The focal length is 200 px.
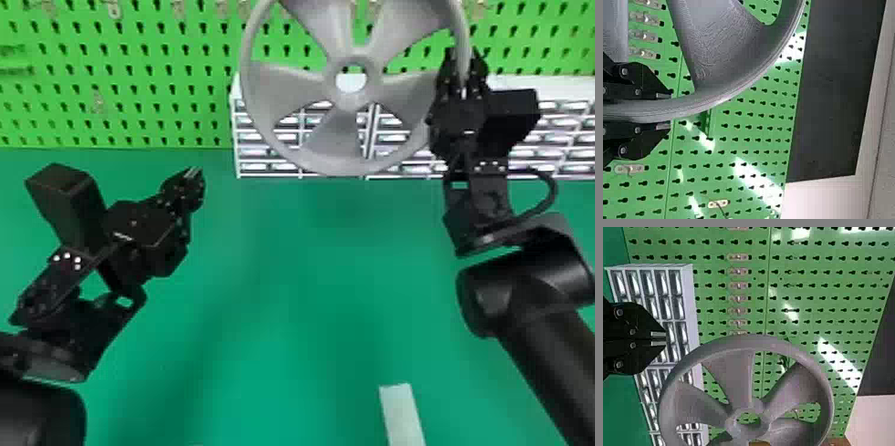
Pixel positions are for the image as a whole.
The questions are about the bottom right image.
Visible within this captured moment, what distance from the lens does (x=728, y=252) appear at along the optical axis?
0.70 metres

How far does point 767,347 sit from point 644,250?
0.64 meters

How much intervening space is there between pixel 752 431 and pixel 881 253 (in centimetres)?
78.6

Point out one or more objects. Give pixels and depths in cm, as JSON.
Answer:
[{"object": "wheel", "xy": [738, 381], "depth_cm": 29.8}]

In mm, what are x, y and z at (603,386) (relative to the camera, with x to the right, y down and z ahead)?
(-423, 145, 555)

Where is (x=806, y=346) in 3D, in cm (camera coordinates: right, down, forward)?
(25.5, 4.2, 87.4)

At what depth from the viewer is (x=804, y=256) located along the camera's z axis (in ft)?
2.40

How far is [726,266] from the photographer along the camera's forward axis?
28.15 inches

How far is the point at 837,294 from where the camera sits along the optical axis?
788mm

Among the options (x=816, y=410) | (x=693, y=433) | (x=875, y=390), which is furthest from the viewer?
(x=875, y=390)

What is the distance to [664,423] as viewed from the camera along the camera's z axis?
31.2cm

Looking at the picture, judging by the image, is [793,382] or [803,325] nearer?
[793,382]

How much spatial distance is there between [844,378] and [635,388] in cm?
92.1

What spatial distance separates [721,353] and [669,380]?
3.49 inches

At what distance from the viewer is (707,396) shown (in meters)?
0.33

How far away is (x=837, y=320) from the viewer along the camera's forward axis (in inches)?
32.81

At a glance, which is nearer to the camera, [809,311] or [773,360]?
[809,311]

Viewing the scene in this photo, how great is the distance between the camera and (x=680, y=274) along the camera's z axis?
572 millimetres
